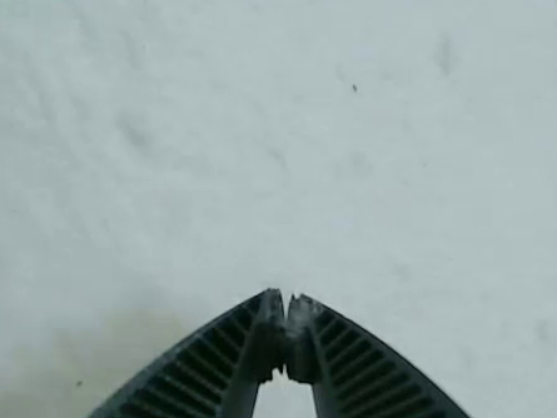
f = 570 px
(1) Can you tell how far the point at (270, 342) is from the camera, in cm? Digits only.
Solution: 12.6
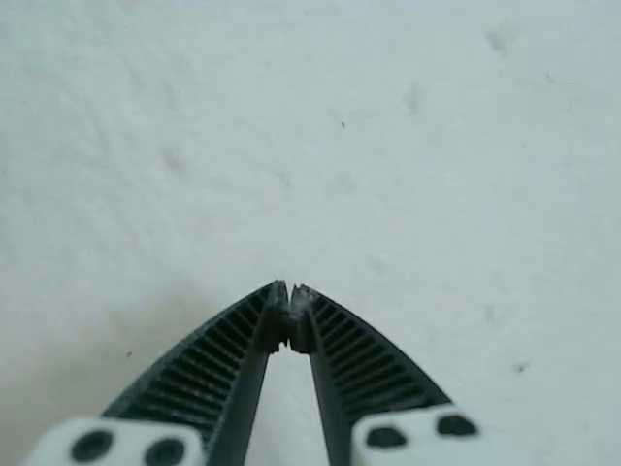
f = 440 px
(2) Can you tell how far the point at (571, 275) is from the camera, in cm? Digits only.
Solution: 24.6
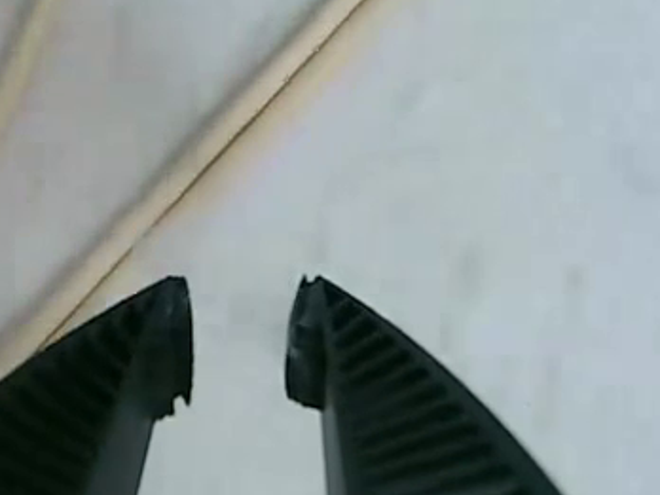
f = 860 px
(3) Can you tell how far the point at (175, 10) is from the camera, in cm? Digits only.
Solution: 21.8
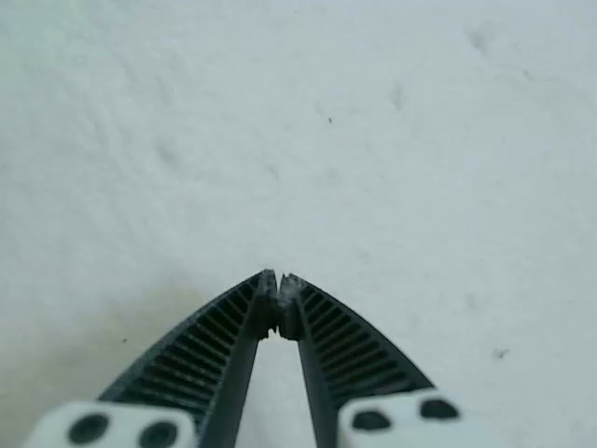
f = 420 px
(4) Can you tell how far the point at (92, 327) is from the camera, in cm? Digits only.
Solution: 19.3
